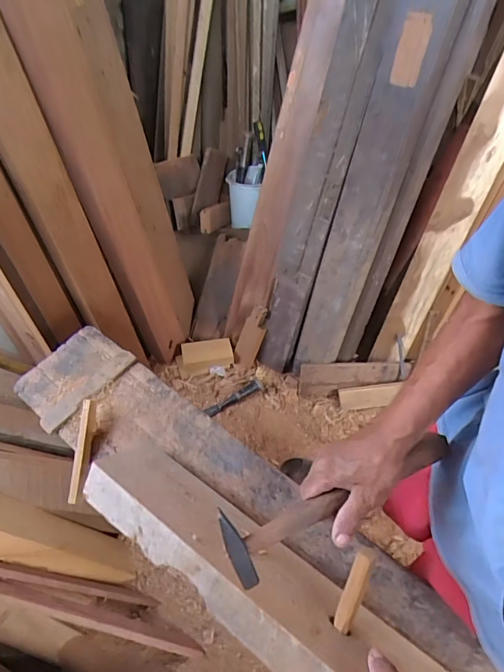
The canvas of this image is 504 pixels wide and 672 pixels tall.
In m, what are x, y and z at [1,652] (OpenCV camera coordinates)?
(-0.456, 0.579, 0.818)

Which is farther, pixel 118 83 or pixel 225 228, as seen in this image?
pixel 225 228

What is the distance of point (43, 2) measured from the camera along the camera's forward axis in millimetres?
764

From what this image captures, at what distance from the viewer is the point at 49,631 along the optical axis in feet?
2.910

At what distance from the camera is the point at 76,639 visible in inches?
35.74

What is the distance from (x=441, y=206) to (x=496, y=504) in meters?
1.018

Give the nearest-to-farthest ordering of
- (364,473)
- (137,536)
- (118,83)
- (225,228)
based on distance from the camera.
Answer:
(364,473)
(137,536)
(118,83)
(225,228)

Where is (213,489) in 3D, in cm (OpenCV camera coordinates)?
(-5.8, 23.0, 67.2)

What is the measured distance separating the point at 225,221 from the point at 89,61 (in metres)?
0.720

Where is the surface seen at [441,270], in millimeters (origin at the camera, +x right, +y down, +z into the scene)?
(534, -184, 1266)

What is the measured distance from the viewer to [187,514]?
0.582 metres

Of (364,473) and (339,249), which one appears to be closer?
(364,473)

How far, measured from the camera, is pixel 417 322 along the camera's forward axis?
1365mm

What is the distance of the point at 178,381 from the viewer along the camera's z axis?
1418 millimetres

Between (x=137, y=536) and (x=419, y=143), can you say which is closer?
(x=137, y=536)

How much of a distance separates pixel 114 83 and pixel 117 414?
2.388ft

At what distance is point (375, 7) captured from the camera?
102.6 cm

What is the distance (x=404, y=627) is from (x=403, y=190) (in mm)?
945

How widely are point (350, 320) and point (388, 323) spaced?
128 mm

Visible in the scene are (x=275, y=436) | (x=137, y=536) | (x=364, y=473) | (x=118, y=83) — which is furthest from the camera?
(x=275, y=436)

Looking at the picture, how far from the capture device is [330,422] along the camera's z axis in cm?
139.1

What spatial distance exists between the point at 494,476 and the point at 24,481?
3.045ft

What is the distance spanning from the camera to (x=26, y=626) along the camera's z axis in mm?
859
